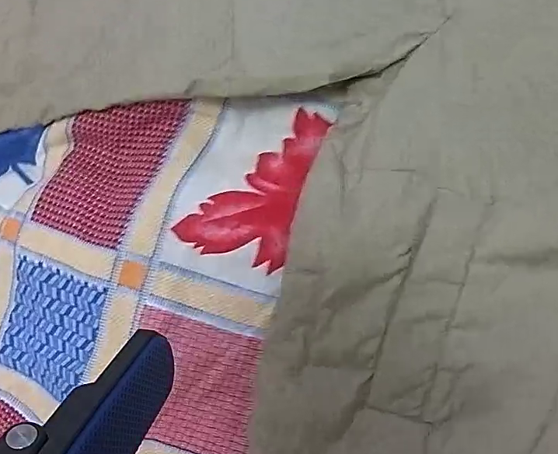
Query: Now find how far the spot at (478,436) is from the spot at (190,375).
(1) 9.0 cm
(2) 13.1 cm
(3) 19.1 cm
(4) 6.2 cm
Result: 3
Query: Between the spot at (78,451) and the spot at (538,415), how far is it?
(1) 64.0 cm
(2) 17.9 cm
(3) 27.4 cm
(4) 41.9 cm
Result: 3
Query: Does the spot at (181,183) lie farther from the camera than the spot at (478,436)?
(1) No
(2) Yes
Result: 2
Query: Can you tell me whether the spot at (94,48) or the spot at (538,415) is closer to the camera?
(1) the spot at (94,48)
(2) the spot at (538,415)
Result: 2
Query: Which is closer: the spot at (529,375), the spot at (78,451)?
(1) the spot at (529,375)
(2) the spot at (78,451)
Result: 2
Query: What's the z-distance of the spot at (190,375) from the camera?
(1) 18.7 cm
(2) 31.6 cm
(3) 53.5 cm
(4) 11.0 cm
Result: 2
